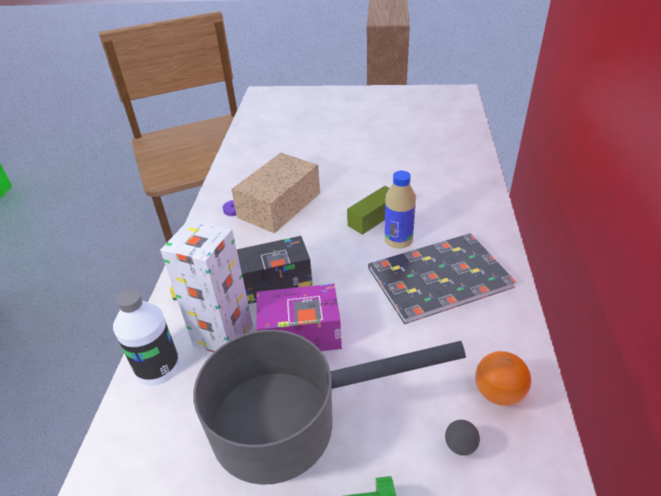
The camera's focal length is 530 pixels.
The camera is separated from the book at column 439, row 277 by 35.3 inches.
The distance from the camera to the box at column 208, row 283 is 27.7 inches.
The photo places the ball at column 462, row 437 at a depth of 25.5 inches.
